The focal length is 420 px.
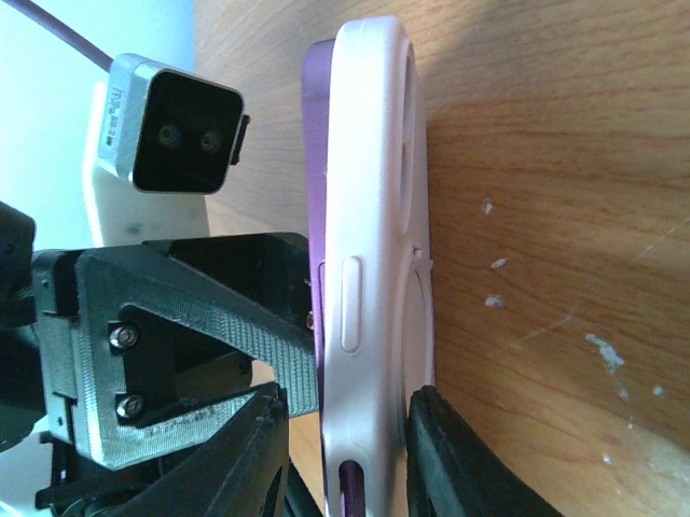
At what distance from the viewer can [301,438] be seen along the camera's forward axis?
0.272m

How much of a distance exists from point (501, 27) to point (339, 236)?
80 mm

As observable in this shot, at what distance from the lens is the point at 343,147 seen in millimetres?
79

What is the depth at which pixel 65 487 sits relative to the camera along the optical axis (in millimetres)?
301

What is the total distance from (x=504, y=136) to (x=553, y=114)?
0.015 metres

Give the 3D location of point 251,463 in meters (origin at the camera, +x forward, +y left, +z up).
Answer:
(0.066, 0.015, -0.033)

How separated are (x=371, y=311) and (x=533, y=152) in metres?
0.064

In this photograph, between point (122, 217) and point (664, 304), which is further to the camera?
point (122, 217)

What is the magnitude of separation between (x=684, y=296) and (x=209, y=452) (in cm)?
8.9

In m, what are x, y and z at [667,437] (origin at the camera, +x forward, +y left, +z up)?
(0.084, -0.065, -0.037)

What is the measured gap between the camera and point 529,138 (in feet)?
0.353

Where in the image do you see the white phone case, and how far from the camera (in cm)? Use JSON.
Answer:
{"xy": [372, 270], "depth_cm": 7.7}

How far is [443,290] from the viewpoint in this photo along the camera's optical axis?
141 mm

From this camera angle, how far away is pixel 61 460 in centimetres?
31.4

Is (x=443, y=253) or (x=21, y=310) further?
(x=21, y=310)

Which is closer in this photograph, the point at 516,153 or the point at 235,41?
the point at 516,153

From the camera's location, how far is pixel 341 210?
0.079 m

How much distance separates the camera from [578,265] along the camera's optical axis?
98mm
